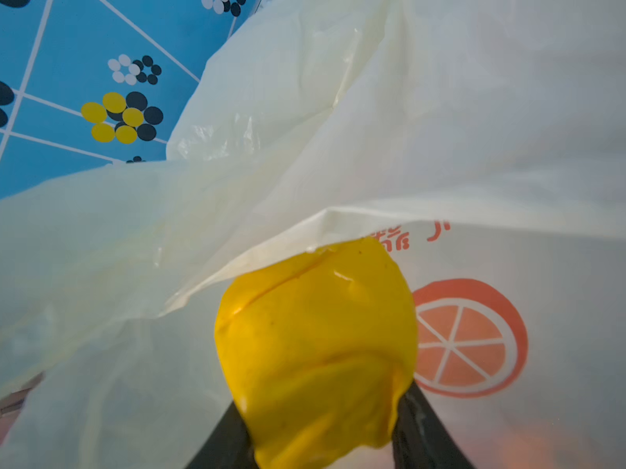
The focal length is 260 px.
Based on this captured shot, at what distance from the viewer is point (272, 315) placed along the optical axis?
77mm

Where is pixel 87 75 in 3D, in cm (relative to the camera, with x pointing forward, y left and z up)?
(36.1, 30.3, 20.1)

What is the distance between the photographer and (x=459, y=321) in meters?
0.20

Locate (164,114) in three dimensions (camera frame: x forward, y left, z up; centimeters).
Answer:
(44.6, 24.9, 18.9)

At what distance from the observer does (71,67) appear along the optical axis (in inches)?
13.67

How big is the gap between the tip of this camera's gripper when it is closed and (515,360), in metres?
0.17

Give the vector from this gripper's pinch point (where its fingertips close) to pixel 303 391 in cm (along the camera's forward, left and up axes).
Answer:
(-2.5, 0.5, 0.9)

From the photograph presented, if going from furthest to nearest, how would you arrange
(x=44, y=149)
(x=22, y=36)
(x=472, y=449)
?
(x=44, y=149) → (x=22, y=36) → (x=472, y=449)

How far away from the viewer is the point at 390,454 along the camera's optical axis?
175mm

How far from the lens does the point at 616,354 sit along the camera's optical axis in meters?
0.15

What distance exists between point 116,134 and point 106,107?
0.127 feet

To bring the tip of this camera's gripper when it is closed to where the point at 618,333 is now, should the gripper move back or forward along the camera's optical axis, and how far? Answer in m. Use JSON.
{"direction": "forward", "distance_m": 0.059}

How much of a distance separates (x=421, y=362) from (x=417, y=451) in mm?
171

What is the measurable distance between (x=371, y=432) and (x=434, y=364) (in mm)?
167

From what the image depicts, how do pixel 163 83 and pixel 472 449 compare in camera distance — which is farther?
pixel 163 83

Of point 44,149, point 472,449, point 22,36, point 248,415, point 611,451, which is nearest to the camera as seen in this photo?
point 248,415

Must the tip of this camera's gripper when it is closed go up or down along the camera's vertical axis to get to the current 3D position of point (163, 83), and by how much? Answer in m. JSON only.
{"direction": "up", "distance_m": 0.273}

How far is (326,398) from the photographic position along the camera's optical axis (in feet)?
0.23

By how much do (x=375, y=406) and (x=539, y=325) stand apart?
17.3 cm

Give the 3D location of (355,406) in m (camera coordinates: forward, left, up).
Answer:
(0.071, -0.012, -0.043)

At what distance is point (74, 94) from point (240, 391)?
1.551 feet

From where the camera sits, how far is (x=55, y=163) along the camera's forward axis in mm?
395

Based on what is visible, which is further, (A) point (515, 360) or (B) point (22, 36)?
(B) point (22, 36)

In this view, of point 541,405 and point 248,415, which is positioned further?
point 541,405

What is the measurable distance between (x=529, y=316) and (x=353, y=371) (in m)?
0.18

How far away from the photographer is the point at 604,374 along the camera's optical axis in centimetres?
15.7

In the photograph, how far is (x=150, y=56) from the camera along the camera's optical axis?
39.0cm
